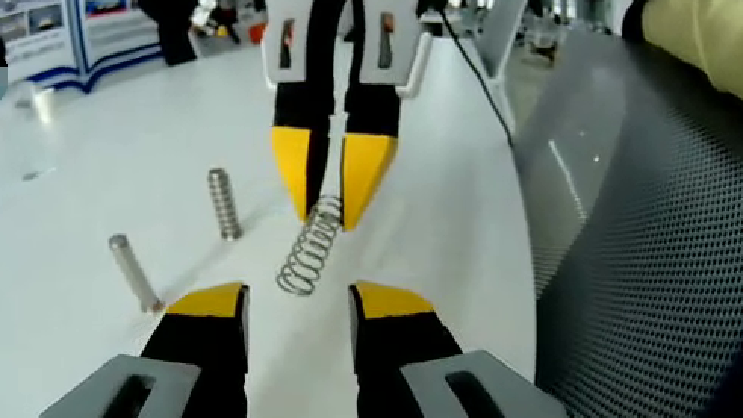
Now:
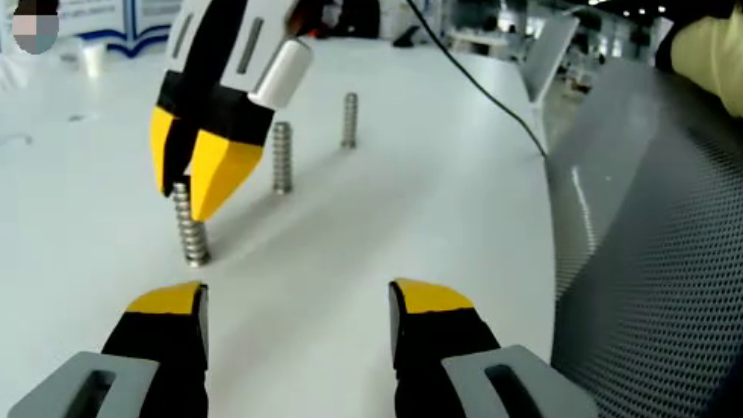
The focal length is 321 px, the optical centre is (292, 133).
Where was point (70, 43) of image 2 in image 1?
[22, 87]
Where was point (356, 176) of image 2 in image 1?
hidden
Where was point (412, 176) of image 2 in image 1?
hidden
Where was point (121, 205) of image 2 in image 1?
[79, 272]
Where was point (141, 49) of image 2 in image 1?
[95, 82]
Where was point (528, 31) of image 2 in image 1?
[480, 2]
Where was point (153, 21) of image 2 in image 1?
[103, 52]
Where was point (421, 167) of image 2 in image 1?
hidden
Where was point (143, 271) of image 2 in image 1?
[106, 344]
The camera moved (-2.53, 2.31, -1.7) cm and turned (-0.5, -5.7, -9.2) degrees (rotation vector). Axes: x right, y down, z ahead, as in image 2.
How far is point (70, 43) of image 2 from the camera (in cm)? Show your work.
In image 1: (22, 87)
Lens distortion: too large to triangulate
Estimated depth ≈ 109.5 cm
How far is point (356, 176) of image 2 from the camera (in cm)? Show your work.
In image 1: hidden, so can't triangulate
Estimated depth ≈ 28.5 cm
